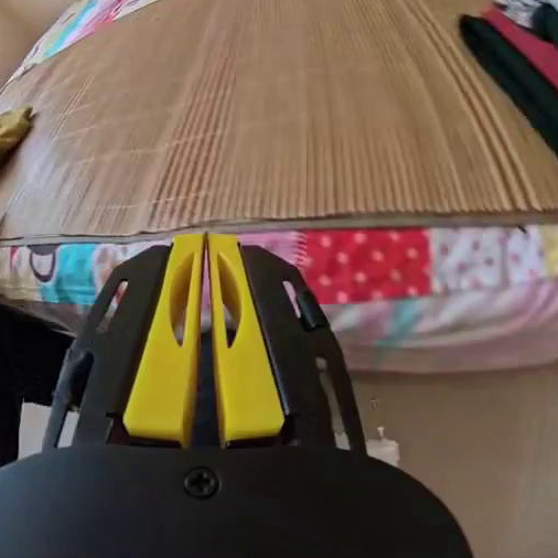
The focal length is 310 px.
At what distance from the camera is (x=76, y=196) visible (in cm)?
46.0

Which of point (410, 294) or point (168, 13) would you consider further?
point (168, 13)

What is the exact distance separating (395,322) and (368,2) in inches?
26.09

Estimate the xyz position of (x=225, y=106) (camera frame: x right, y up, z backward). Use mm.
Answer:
(-79, 288, -461)

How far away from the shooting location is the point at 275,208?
1.202ft

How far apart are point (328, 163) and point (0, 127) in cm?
99.8

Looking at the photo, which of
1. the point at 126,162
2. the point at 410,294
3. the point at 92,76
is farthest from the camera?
the point at 92,76

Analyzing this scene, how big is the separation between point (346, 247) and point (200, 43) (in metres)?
0.619

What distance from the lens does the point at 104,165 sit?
47.4cm

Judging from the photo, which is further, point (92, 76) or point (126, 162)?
point (92, 76)

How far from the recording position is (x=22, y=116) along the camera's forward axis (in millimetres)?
654

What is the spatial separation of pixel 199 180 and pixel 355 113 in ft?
0.803

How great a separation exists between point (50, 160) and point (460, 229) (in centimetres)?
78.6

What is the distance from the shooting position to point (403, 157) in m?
0.358

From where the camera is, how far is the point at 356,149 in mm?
376

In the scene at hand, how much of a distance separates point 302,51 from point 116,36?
79.2 centimetres

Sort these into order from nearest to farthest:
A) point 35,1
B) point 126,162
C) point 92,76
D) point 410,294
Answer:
1. point 410,294
2. point 126,162
3. point 92,76
4. point 35,1

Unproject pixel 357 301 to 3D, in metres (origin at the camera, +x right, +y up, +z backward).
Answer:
(0.084, -0.024, -0.328)

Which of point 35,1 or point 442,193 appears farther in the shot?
point 35,1

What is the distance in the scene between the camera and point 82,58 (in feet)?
2.540

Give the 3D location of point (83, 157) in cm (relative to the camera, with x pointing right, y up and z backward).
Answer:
(-38.8, 24.5, -50.3)

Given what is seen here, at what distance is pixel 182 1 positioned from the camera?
0.746m

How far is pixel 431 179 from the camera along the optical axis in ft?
1.116
